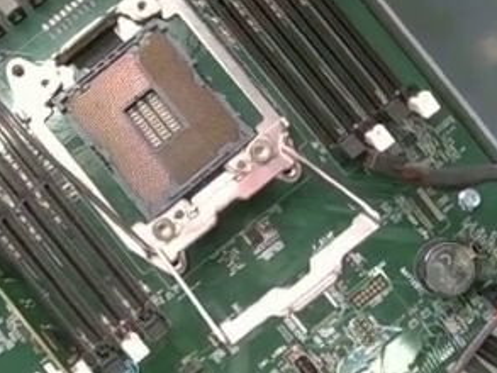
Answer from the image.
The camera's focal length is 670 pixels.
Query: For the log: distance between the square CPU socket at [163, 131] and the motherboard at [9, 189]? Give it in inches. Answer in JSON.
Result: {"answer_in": 2.4}
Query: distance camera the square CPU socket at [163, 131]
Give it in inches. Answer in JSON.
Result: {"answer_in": 10.0}
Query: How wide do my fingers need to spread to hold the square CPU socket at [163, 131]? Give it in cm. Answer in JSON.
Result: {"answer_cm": 4.7}
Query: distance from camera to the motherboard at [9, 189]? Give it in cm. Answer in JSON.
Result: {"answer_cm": 25.1}
